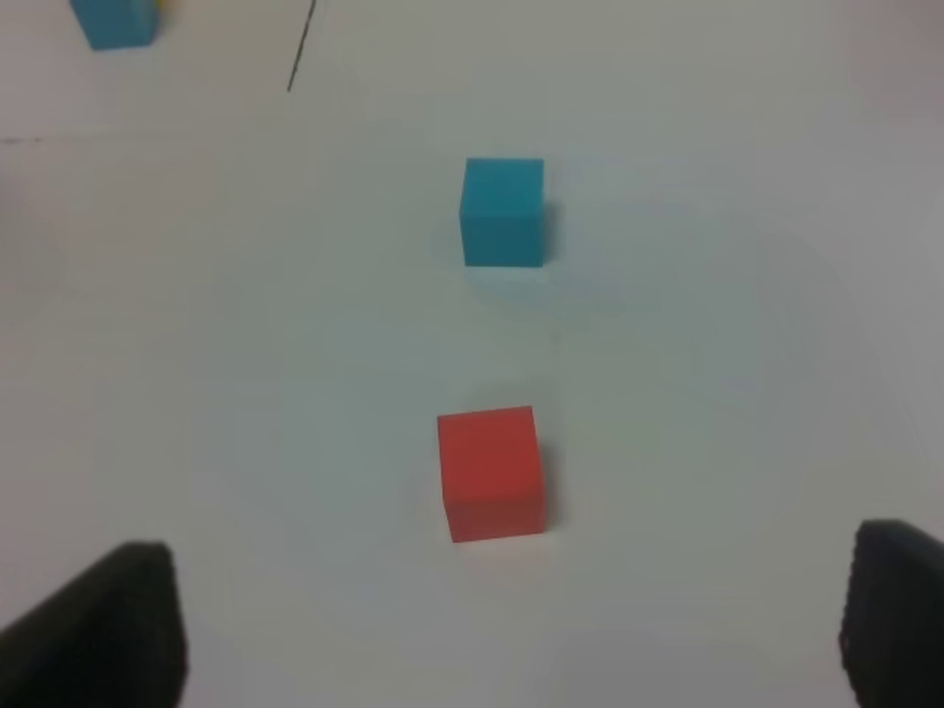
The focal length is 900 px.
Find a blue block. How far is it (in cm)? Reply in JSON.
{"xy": [503, 192], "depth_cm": 45.1}
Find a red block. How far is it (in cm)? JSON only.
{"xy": [490, 456], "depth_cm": 36.0}
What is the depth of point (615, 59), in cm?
58.9
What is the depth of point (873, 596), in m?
0.111
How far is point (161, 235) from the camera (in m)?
0.502
